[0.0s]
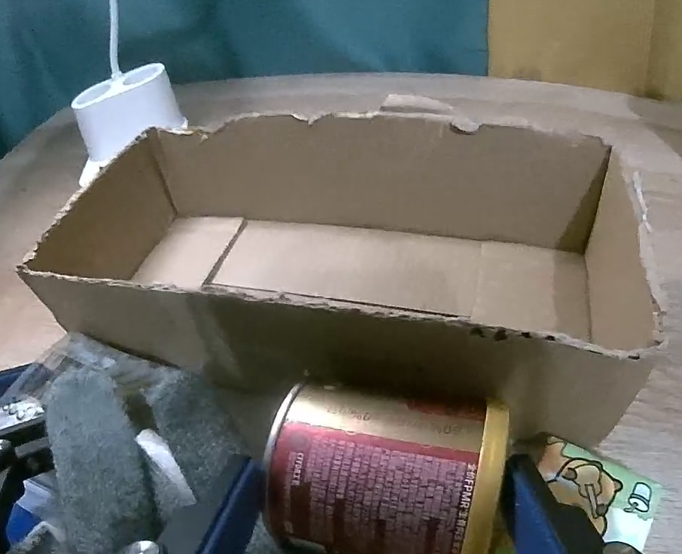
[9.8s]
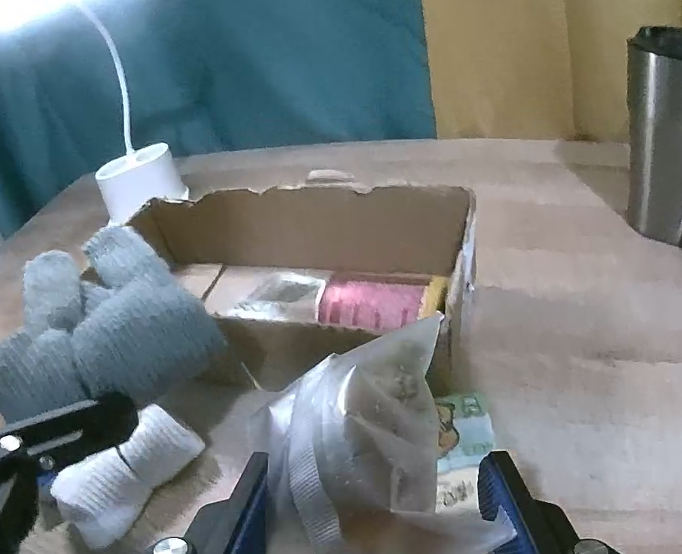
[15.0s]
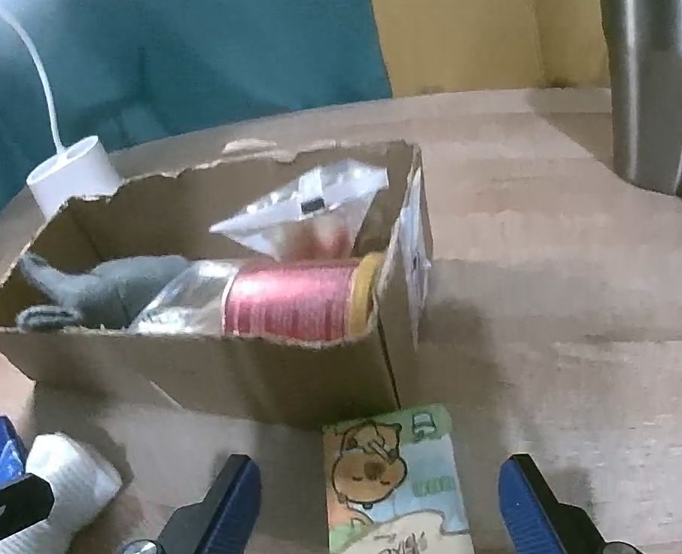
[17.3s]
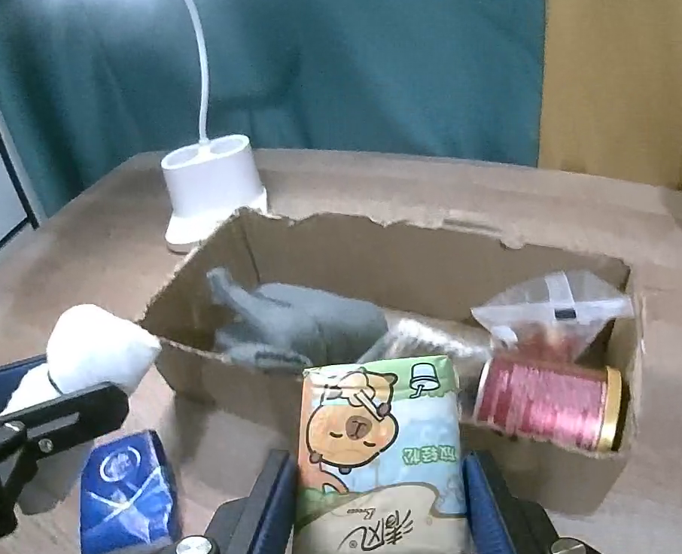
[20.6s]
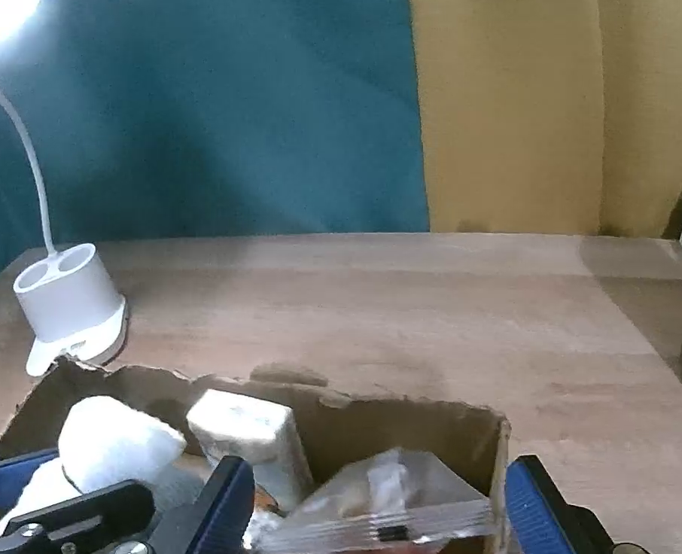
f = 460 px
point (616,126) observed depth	331 mm
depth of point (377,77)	369 mm
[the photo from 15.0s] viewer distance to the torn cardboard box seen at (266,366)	157 mm
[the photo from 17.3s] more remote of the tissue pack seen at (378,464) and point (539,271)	Point (539,271)
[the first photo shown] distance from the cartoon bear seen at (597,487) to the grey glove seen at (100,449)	158 mm
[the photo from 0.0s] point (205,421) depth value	144 mm
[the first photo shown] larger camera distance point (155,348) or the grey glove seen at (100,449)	Point (155,348)
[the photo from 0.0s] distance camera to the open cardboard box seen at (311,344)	142 mm
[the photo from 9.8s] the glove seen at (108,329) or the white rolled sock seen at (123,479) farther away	The white rolled sock
